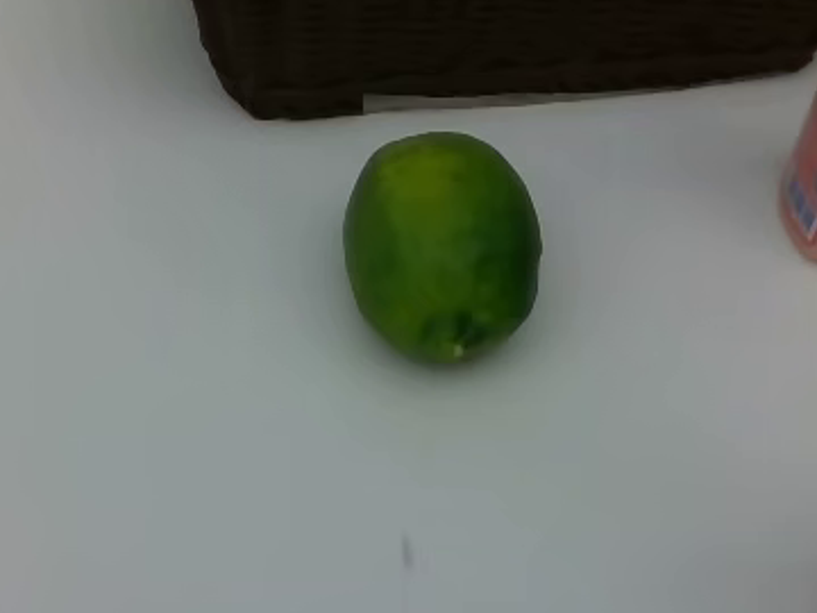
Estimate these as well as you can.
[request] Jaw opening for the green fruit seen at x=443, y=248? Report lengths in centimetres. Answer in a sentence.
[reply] Side to side, the width of the green fruit seen at x=443, y=248 is about 6.1 cm.
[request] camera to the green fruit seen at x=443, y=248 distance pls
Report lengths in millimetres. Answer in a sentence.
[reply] Relative to the camera, the green fruit seen at x=443, y=248 sits at a depth of 419 mm.
